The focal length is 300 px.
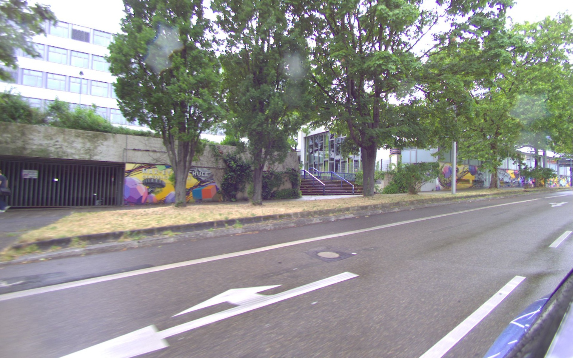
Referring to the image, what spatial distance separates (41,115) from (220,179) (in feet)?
32.6

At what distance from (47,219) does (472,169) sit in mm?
40288

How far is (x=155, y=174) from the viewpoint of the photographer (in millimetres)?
17358

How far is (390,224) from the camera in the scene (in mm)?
9599

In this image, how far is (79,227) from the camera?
7363 millimetres

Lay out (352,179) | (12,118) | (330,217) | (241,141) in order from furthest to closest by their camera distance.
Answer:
1. (352,179)
2. (12,118)
3. (241,141)
4. (330,217)

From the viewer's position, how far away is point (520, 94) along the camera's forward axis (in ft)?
70.0

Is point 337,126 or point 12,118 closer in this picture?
point 12,118

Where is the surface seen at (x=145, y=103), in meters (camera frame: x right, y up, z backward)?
(-6.28, 3.18, -13.56)

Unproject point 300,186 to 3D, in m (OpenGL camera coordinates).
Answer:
(1.35, -0.83, -22.67)

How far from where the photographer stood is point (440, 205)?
15.5 m

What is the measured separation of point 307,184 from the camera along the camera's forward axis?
27.8 metres

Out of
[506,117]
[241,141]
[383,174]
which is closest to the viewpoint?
[241,141]

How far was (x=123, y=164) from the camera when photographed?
17842 mm

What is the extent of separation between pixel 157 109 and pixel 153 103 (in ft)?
1.03

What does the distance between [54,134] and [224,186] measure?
9.32 meters

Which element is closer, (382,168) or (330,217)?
(330,217)

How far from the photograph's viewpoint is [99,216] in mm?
9754

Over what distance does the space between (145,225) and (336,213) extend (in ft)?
21.8

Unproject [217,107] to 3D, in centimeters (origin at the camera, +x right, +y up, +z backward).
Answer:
(-218, 218, -989)

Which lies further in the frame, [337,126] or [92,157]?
[337,126]

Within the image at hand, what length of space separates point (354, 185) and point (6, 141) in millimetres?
24483

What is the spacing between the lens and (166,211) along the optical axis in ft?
36.1
